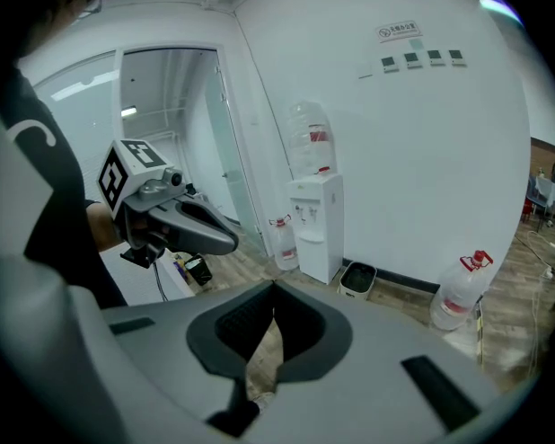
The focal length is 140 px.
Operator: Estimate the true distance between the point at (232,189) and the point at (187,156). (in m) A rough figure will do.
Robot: 3.20
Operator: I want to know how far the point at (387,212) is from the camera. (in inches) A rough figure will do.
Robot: 30
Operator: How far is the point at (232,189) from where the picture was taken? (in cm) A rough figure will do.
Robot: 176
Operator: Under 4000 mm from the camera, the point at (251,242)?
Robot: yes
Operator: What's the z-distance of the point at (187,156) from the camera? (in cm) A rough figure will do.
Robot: 350
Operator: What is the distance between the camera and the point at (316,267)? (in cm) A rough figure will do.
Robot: 107
